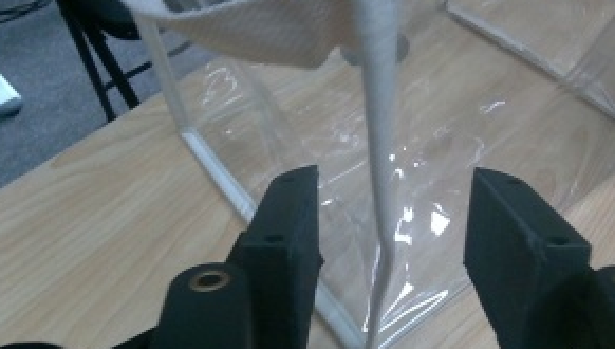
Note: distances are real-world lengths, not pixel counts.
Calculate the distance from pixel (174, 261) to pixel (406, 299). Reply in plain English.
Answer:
13.2 centimetres or so.
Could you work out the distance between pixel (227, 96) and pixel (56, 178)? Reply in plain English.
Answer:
They're about 12.4 centimetres apart.
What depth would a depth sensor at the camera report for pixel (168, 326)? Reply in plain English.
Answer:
6.4 centimetres, roughly.
